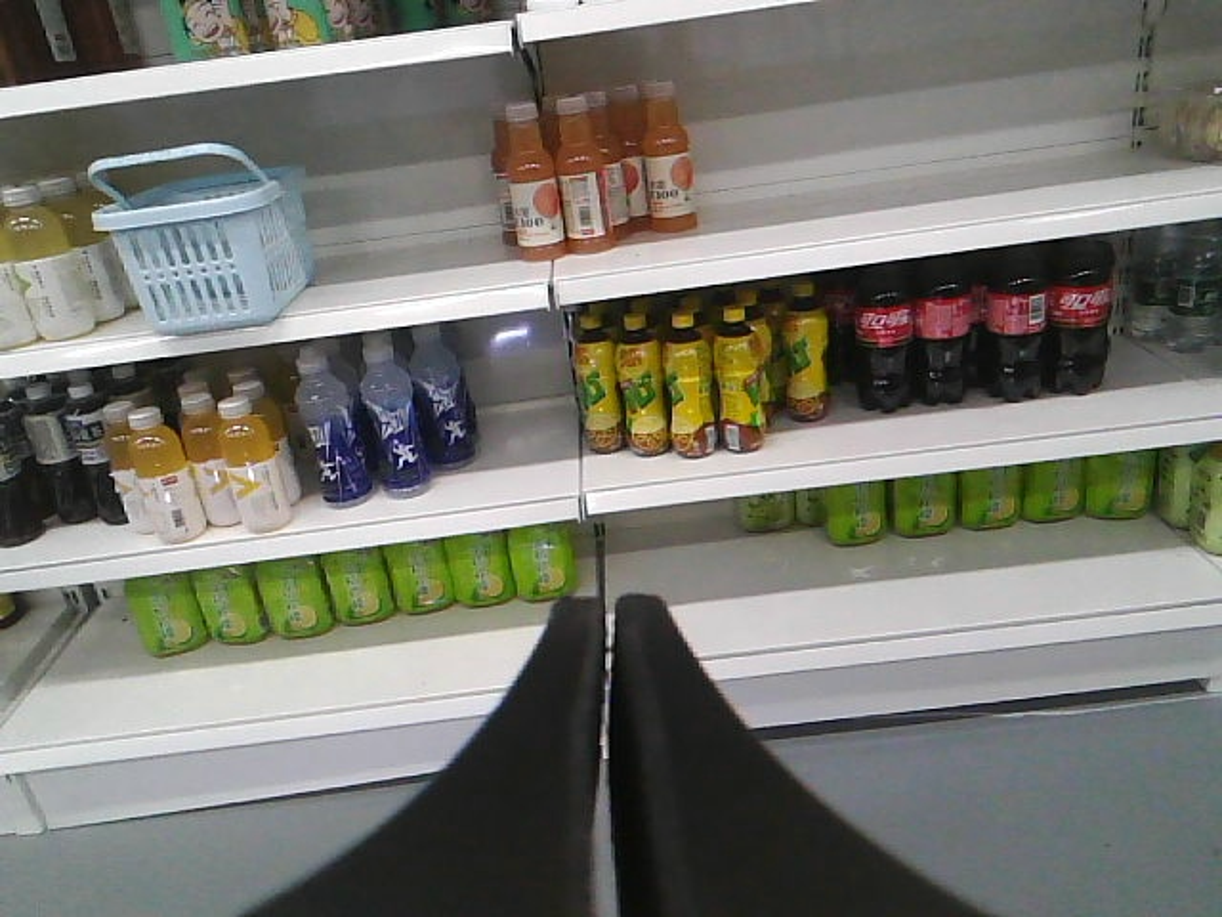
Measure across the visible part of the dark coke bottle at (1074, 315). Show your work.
Actual size: about 7.7 cm
Edges: (1048, 314), (1107, 318)
Apparent size = sqrt((1107 - 1048)^2 + (318 - 314)^2) = 59 px
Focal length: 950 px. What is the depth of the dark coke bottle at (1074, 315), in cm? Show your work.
Distance = focal length * actual size / apparent size = 950 * 7.7 / 59 = 124.0 cm
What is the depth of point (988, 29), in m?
1.380
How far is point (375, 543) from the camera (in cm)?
114.9
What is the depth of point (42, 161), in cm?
143.7
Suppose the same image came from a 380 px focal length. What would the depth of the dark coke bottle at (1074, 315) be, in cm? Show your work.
Distance = focal length * actual size / apparent size = 380 * 7.7 / 59 = 49.6 cm
